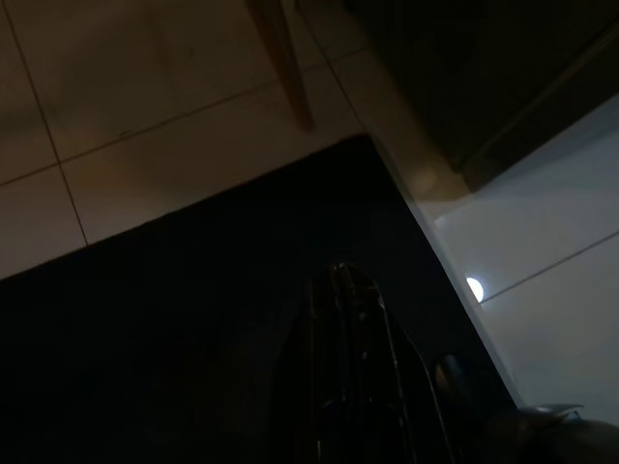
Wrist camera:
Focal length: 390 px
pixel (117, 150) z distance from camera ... 82.2 cm
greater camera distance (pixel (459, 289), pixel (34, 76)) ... pixel (34, 76)
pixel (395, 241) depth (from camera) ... 75.6 cm
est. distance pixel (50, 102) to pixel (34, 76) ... 7.8 cm
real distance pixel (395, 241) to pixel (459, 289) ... 15.0 cm
